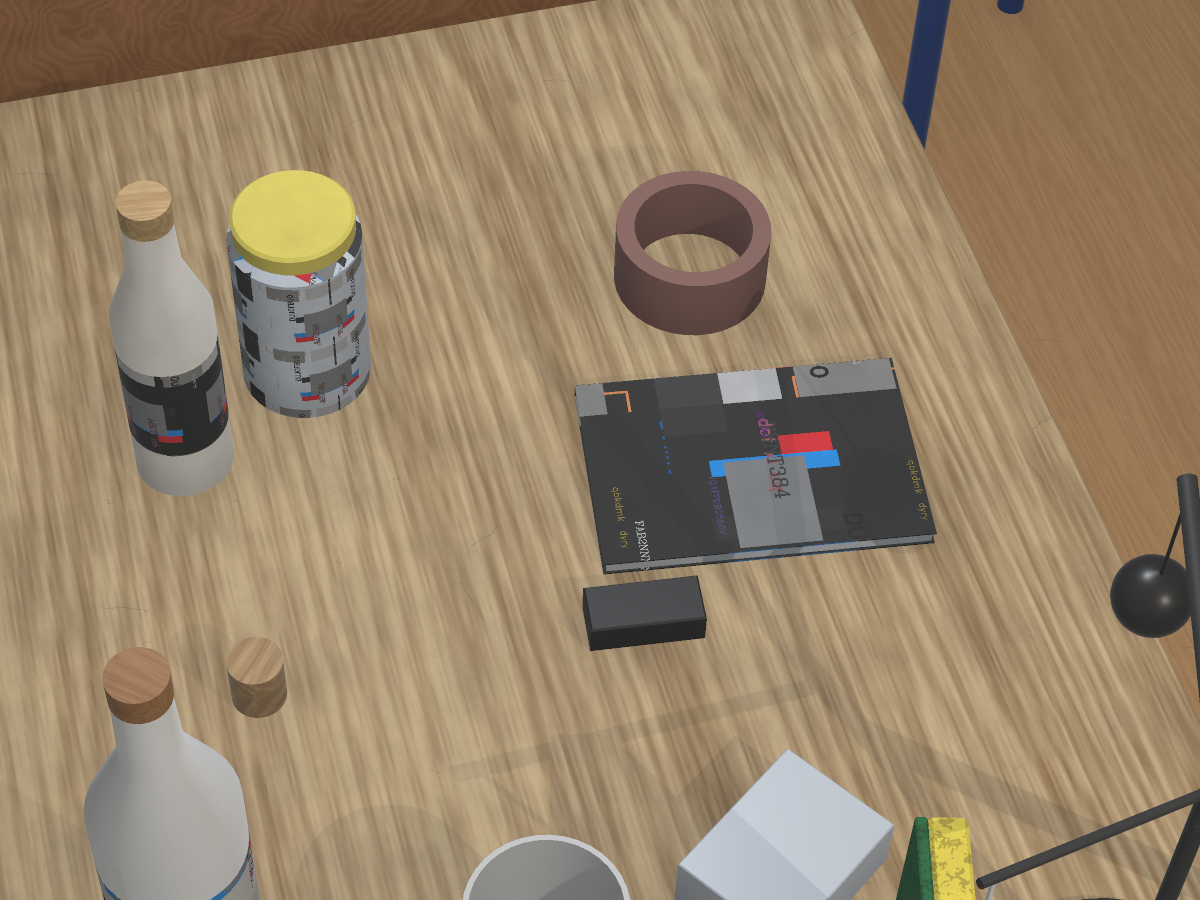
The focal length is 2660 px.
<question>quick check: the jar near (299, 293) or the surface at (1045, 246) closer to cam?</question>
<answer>jar near (299, 293)</answer>
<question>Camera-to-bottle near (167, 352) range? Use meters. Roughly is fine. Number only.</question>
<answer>1.5</answer>
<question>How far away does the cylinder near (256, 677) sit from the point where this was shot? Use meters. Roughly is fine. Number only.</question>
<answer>1.5</answer>
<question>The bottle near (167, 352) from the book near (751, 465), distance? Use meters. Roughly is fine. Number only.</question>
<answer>0.4</answer>
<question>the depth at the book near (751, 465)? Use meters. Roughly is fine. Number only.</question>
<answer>1.6</answer>
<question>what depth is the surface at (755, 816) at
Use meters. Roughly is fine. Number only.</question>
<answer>1.4</answer>
